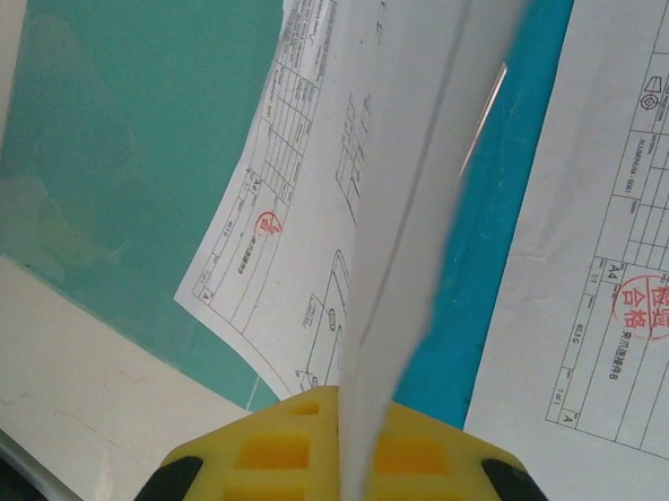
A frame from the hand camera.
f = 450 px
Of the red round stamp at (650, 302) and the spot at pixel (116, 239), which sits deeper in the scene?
spot at pixel (116, 239)
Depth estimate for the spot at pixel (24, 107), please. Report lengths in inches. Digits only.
11.2
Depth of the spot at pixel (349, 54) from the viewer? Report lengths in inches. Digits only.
7.8
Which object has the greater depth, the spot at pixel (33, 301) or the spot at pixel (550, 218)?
spot at pixel (33, 301)
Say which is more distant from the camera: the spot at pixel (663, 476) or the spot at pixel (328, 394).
spot at pixel (663, 476)
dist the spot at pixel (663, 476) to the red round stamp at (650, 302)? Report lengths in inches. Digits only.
2.7
